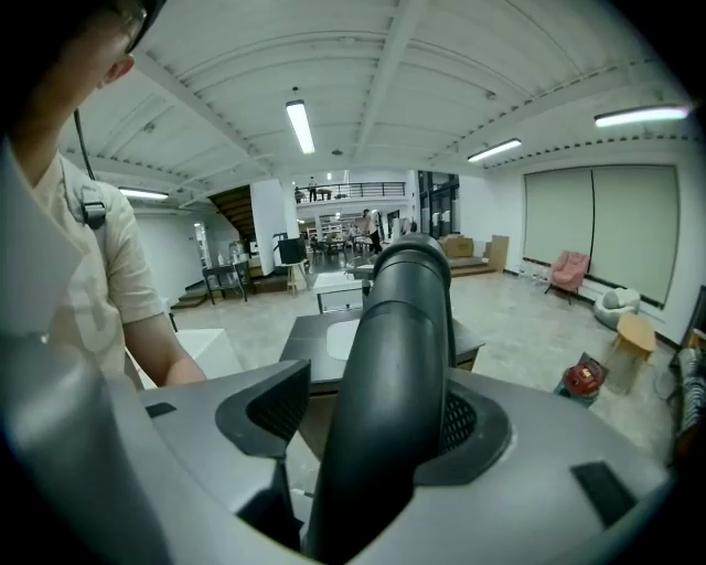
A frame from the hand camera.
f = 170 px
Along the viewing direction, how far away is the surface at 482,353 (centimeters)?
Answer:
About 137.6 cm
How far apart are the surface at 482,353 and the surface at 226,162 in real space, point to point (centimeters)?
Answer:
About 480.6 cm
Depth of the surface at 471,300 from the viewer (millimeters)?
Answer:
About 2486 mm
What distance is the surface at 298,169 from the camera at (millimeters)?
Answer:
About 3232 mm
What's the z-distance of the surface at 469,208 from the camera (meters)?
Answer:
About 4.648 m
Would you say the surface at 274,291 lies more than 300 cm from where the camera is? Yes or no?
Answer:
Yes
